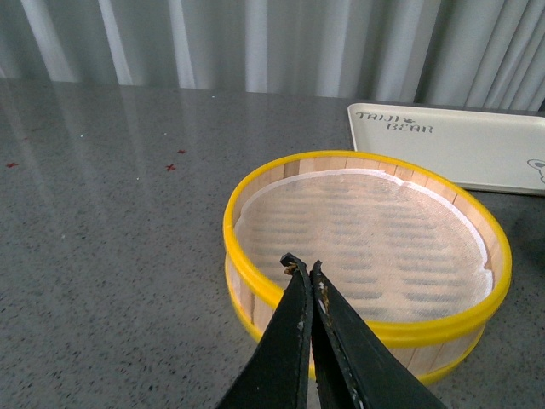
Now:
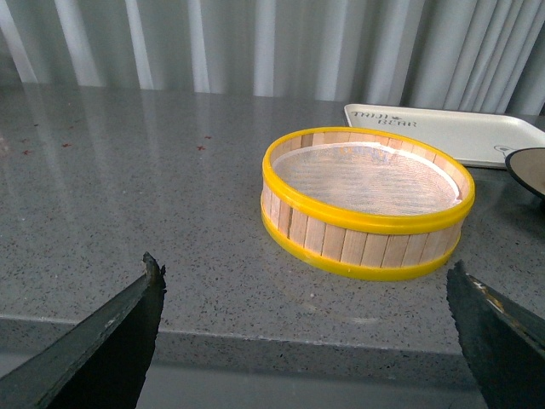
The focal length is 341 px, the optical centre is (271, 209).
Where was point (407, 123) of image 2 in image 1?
[421, 129]
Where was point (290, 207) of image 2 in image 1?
[251, 292]
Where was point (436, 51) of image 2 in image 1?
[459, 39]
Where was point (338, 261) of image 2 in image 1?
hidden
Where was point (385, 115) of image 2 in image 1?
[396, 117]
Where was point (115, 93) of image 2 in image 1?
[89, 90]
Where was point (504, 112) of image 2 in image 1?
[538, 109]
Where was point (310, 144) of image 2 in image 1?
[296, 173]
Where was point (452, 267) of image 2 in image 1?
[476, 366]
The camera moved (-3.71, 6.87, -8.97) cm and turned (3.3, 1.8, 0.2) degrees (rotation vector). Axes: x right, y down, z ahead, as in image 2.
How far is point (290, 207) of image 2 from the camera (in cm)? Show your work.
In image 1: (251, 292)
Lens distortion: small
With the camera's turn undone = (251, 292) rotated by (-3.3, -1.8, -0.2) degrees = (240, 313)
Shift in y = 313 - 207 = 106 px
Pixels from centre = 313 - 209 = 104 px
Depth = (focal length · move down - pixels from centre · move ahead) / shift = (341 · 6.87 - 104 · (-8.97)) / 106 = (2342.67 - (-932.88)) / 106 = 3275.55 / 106 = 30.9 cm
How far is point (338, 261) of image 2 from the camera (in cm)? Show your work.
In image 1: hidden, so can't triangulate
Estimated depth ≈ 30.3 cm
